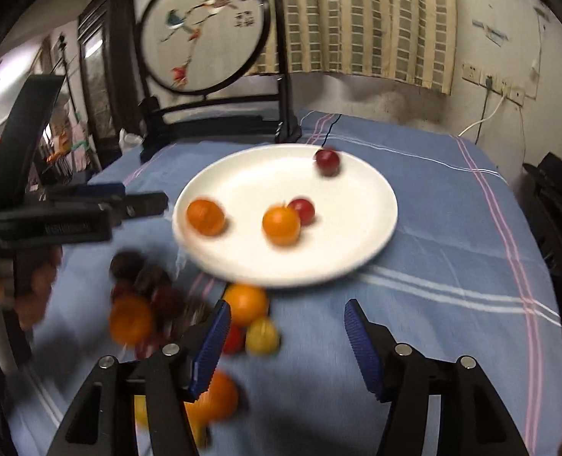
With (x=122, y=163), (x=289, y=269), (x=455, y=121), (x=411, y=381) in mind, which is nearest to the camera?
(x=411, y=381)

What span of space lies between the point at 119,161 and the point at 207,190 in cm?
40.7

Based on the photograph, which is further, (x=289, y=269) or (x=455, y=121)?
(x=455, y=121)

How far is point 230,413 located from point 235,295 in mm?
89

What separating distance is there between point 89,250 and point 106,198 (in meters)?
0.25

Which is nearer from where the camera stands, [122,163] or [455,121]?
[122,163]

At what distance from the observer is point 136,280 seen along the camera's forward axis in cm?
20.4

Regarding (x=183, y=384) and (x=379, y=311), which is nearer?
(x=183, y=384)

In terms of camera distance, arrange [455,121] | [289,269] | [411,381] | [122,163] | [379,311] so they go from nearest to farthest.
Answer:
[411,381], [379,311], [289,269], [122,163], [455,121]

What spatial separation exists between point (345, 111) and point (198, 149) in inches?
30.67

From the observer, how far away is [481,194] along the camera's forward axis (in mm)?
280

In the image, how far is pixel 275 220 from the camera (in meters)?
0.22

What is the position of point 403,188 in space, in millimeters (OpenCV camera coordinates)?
(183, -62, 315)

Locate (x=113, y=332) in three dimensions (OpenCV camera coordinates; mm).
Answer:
(-143, 85, 147)

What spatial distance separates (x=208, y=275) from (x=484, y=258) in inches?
12.29

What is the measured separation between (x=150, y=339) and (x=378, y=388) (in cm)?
15.5

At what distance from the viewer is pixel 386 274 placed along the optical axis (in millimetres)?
207

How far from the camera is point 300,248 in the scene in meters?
0.23

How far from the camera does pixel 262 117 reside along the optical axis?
1.359 ft

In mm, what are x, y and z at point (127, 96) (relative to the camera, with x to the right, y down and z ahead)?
(-1036, -908, 1149)

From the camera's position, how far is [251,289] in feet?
0.57

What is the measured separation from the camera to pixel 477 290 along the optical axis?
172mm

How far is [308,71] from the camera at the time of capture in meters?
0.79
